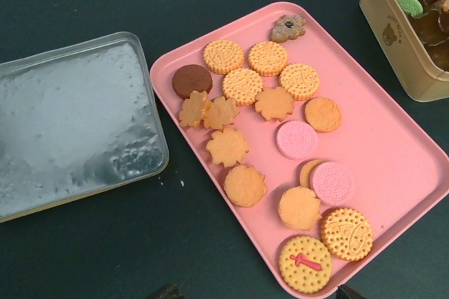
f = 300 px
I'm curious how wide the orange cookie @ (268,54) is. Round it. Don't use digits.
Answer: five centimetres
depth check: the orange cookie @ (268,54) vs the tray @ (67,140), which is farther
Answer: the orange cookie
